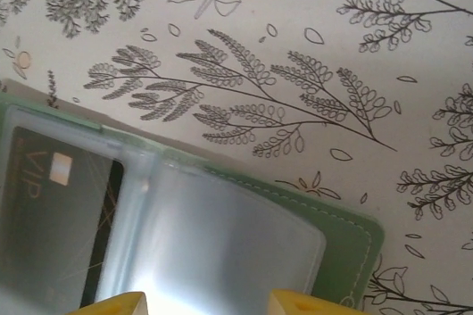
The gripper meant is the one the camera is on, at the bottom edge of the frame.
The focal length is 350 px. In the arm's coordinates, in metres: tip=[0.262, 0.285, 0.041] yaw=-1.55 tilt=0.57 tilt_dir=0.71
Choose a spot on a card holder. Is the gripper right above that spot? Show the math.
Card holder: at (348, 241)
Spot straight below the gripper: (235, 279)
Error right in the picture ≈ 0.035 m
Error up in the picture ≈ 0.014 m
Picture right, in the arm's axes = (cos(yaw), sin(yaw)) = (cos(-1.55), sin(-1.55)) = (0.021, -1.000)
Picture up, in the arm's axes = (-sin(yaw), cos(yaw)) = (1.000, 0.021)
Move = error right × picture right + error up × picture up = 0.035 × (0.021, -1.000) + 0.014 × (1.000, 0.021) = (0.015, -0.035) m
Target = tip + move = (0.262, 0.285) + (0.015, -0.035) = (0.277, 0.250) m
Length of the move = √(0.015² + (-0.035)²) = 0.038 m
Lined up (within 0.02 m)? 0.038 ≥ 0.02, so no
